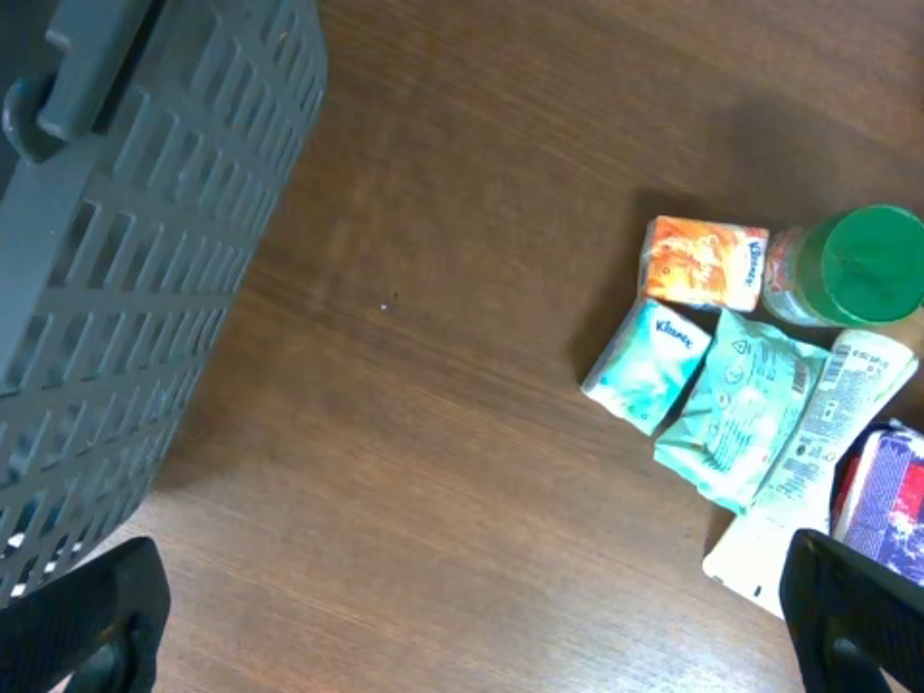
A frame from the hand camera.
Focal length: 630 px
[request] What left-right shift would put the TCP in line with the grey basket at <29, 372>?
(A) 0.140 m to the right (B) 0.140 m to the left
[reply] (B)
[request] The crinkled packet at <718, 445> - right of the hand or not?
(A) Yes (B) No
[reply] (A)
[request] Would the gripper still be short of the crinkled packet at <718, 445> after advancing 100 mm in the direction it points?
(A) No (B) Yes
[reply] (B)
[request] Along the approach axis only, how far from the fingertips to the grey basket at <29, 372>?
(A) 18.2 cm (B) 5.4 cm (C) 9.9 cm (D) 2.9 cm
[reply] (C)
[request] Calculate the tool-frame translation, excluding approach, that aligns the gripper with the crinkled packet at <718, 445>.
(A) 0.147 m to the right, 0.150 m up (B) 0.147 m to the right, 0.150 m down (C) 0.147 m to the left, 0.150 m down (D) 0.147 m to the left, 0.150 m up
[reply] (B)
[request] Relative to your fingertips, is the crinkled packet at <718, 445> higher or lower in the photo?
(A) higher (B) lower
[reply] (A)
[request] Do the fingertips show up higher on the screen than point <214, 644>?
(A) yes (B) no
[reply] (A)
